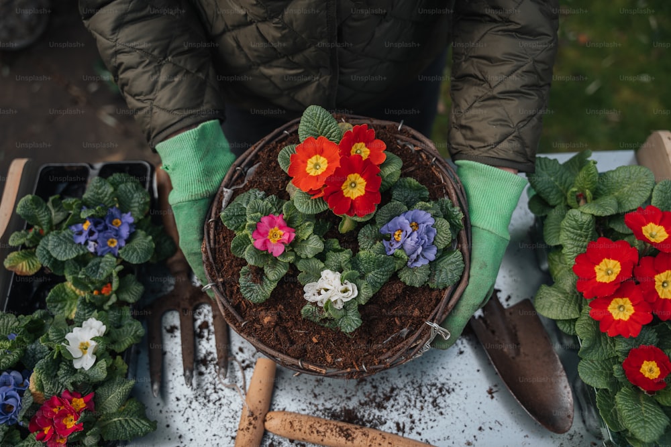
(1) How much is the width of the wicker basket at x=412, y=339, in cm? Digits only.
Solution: 29.4
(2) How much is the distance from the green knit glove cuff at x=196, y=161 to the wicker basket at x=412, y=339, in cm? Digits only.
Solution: 32.3
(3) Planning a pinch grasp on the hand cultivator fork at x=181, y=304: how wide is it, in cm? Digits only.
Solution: 8.5
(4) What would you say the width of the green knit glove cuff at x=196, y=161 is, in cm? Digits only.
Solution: 11.2
